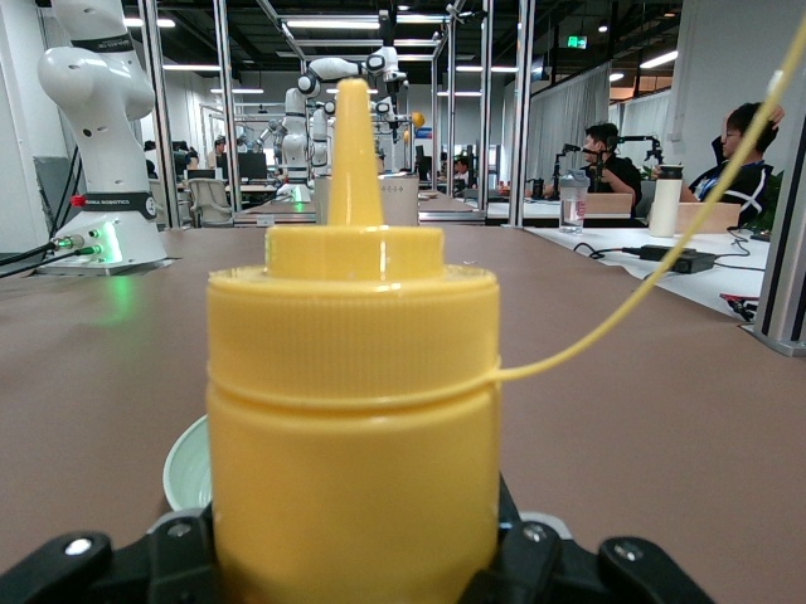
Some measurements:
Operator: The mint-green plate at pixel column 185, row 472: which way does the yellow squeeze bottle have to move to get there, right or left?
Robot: Left.
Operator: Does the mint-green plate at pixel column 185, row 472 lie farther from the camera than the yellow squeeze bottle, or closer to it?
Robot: Farther.
